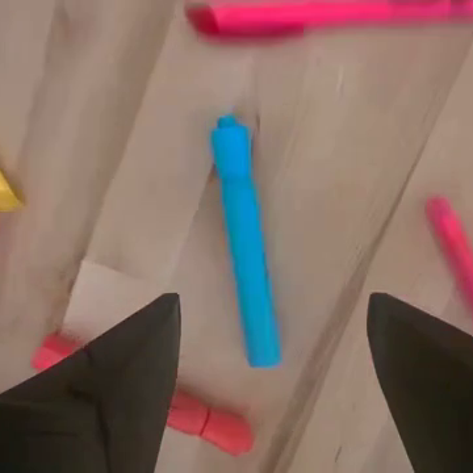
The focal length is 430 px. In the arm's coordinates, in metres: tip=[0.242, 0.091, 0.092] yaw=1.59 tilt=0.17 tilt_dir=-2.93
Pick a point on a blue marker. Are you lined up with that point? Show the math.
Blue marker: at (247, 250)
Going straight down, the gripper lands at: (265, 239)
Error right in the picture ≈ -0.008 m
Error up in the picture ≈ -0.004 m
Picture right, in the arm's axes = (cos(yaw), sin(yaw)) = (cos(1.59), sin(1.59)) = (-0.019, 1.000)
Picture up, in the arm's axes = (-sin(yaw), cos(yaw)) = (-1.000, -0.019)
Move = error right * picture right + error up * picture up = -0.008 * (-0.019, 1.000) + (-0.004) * (-1.000, -0.019) = (0.004, -0.008) m
Goal = tip + move = (0.242, 0.091) + (0.004, -0.008) = (0.246, 0.083) m
Distance to move = sqrt(0.004^2 + (-0.008)^2) = 0.009 m
Lined up (within 0.02 m)? 0.009 < 0.02, so yes
